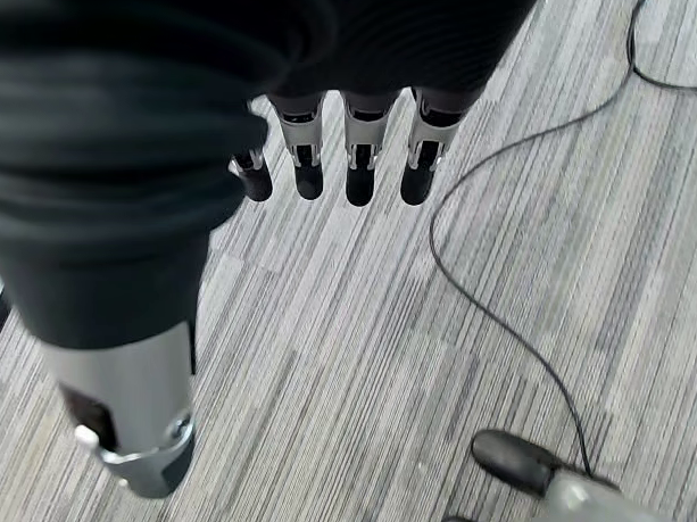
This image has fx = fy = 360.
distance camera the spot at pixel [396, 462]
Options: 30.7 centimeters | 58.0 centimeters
58.0 centimeters
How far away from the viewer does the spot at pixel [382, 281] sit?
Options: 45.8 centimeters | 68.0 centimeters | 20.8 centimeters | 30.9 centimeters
68.0 centimeters
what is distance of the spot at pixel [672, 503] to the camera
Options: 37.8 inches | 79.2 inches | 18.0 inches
18.0 inches
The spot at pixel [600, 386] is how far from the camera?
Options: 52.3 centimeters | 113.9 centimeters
52.3 centimeters
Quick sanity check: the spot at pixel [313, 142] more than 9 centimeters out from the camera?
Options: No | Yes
Yes
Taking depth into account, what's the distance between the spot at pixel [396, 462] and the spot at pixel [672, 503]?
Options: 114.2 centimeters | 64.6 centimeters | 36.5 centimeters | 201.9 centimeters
36.5 centimeters
